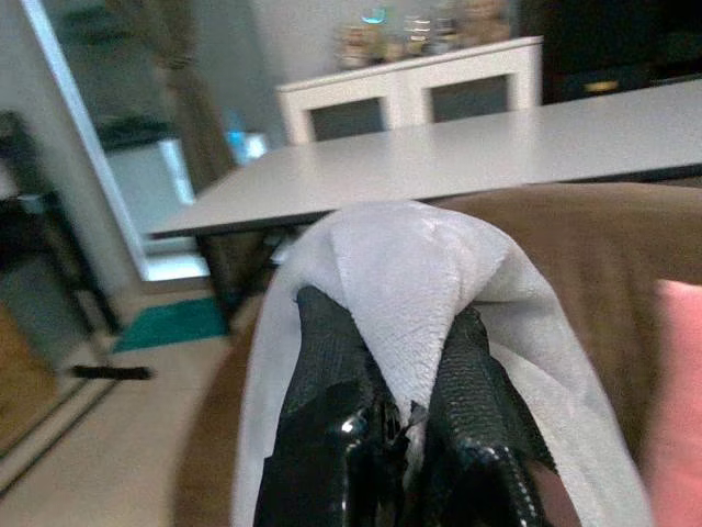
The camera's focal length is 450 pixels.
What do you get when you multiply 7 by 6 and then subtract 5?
37
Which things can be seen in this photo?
A pale grey cloth, a black gripper, a brown sofa, something soft and pink, a long table, a curtain and a green mat are in view.
distance camera the spot at [411, 286]
Roughly is fine.
3 in
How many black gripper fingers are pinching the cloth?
Two
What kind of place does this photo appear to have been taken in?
It appears to be a room inside a home, with a brown sofa and a long table.
Compute the depth of the spot at pixel [548, 290] in camera coordinates. Roughly is fine.
4 in
How far does the camera sit from the spot at pixel [653, 348]? Roughly is fine.
18 in
